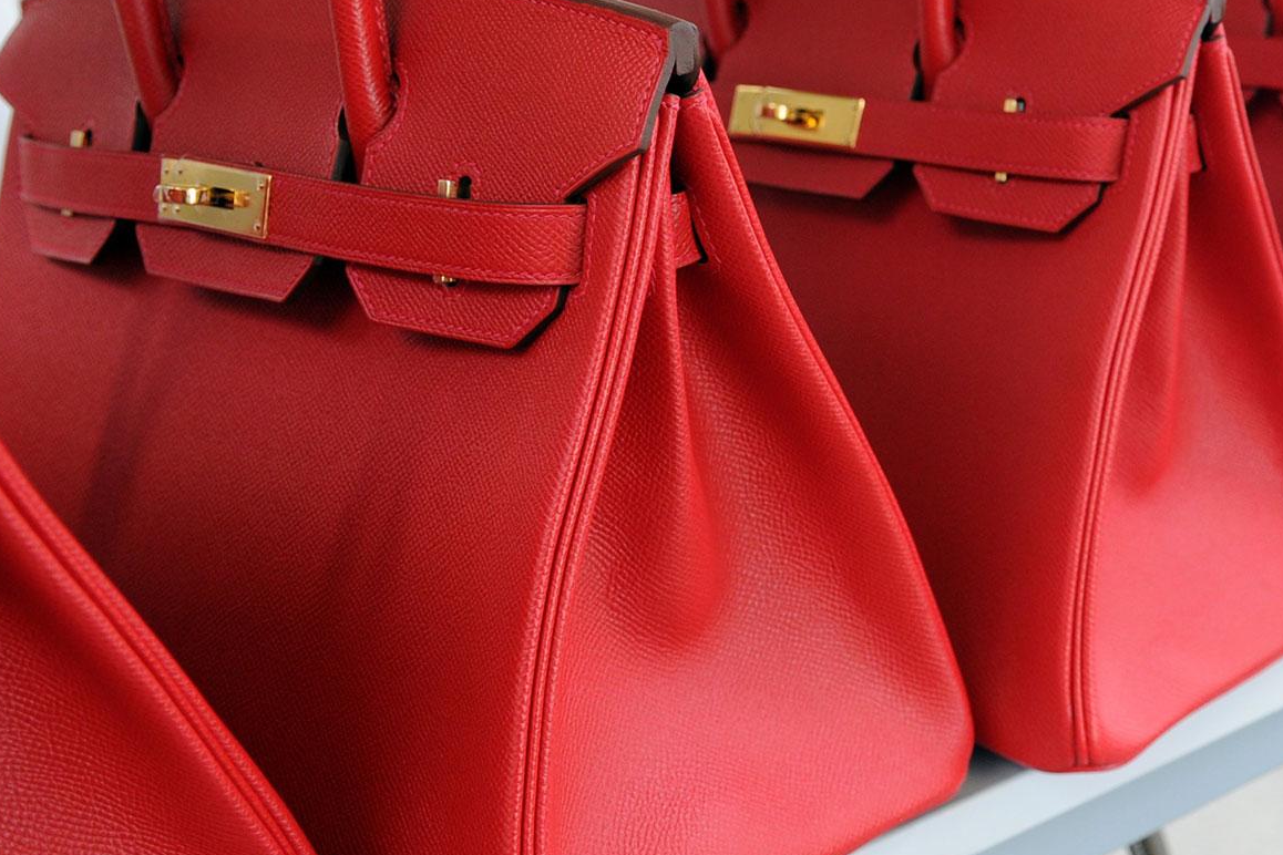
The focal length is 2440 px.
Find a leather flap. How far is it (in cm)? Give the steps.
Location: (294, 114)
Edge pixels: (14, 107), (647, 121)
Size in pixels = sqrt((647 - 14)**2 + (121 - 107)**2) = 633 px
Physical size ~ 16.3 cm
Distance from the camera = focal length * physical size / size in pixels = 2440 * 16.3 / 633 = 62.8 cm
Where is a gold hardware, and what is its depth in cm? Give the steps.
Location: (794, 116)
Edge pixels: (729, 110), (861, 121)
Size in pixels = sqrt((861 - 729)**2 + (121 - 110)**2) = 132 px
Physical size ~ 4.0 cm
Distance from the camera = focal length * physical size / size in pixels = 2440 * 4.0 / 132 = 73.9 cm
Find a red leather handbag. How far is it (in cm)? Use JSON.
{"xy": [441, 395], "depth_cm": 62.5}
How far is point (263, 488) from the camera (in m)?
0.653
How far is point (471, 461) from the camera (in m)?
0.613
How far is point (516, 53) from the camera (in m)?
0.610
